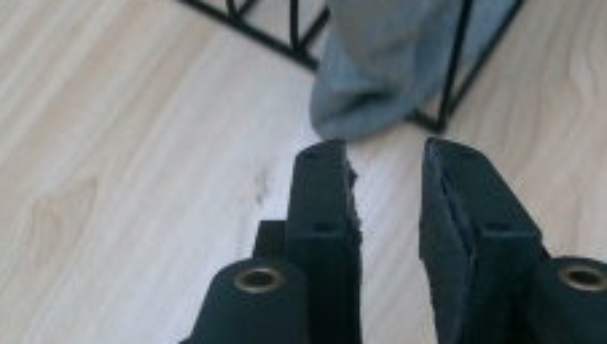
Operator: Estimate how far from the lens the rack near (218, 9) is.
Robot: around 246 mm
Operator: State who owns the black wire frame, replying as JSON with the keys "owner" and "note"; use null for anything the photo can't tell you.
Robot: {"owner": null, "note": "The photo doesn't show who owns the wire frame."}
Operator: Which one is deeper in the image, pixel (218, 321) or pixel (554, 36)?
Robot: pixel (554, 36)
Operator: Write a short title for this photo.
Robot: Gripper Approaching Fabric in a Wire Rack
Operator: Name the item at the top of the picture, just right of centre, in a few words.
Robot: Grey-blue fabric
